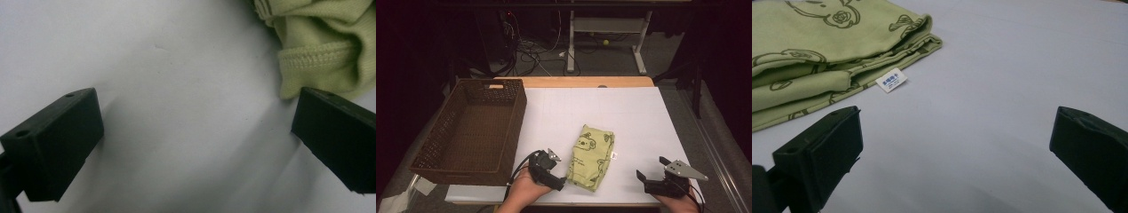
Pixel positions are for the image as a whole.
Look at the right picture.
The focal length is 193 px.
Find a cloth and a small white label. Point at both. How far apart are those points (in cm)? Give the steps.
Cloth: pixel (827, 57), depth ≈ 17.5 cm
Small white label: pixel (890, 80), depth ≈ 18.9 cm
Difference across the image ≈ 5.8 cm
Depth difference = 18.9 - 17.5 = 1.4 cm
Distance = sqrt(difference across the image^2 + depth difference^2) = sqrt(5.8^2 + 1.4^2) = 6.0 cm
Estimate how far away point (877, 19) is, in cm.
21.8
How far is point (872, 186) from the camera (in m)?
0.122
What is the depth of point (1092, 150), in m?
0.070
